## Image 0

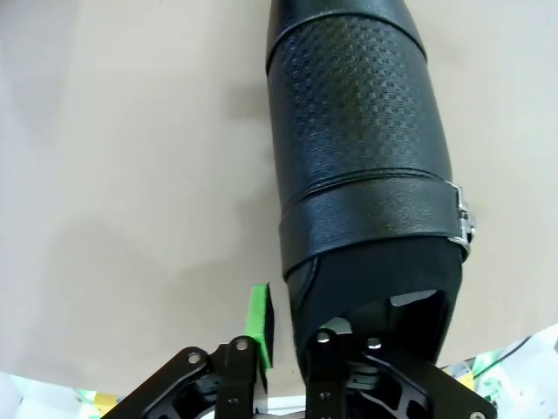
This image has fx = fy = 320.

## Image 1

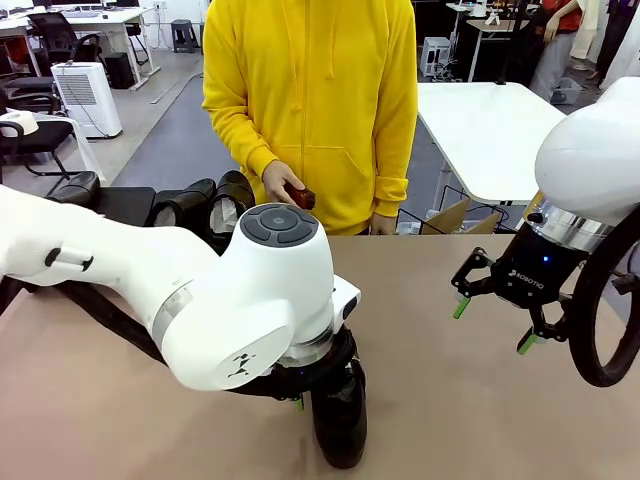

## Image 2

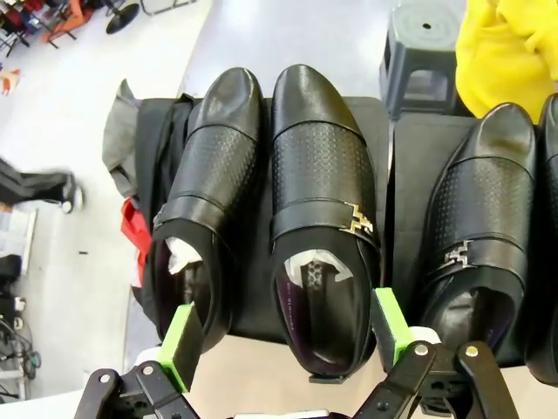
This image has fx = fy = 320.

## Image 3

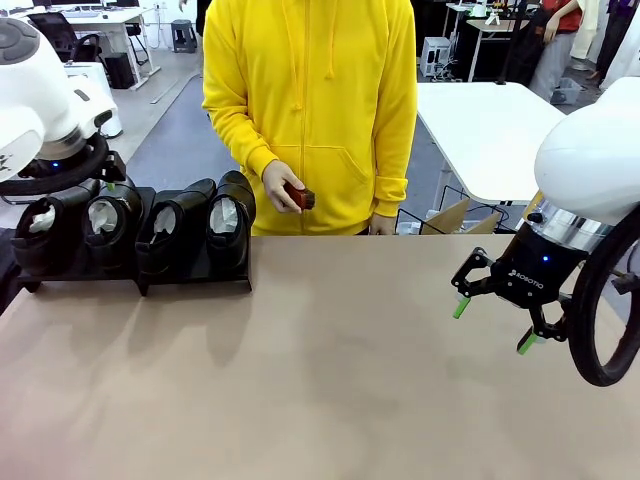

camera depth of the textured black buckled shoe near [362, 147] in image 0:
4.3 inches
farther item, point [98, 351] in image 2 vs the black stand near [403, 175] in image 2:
Point [98, 351] in image 2
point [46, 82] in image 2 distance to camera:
87.9 inches
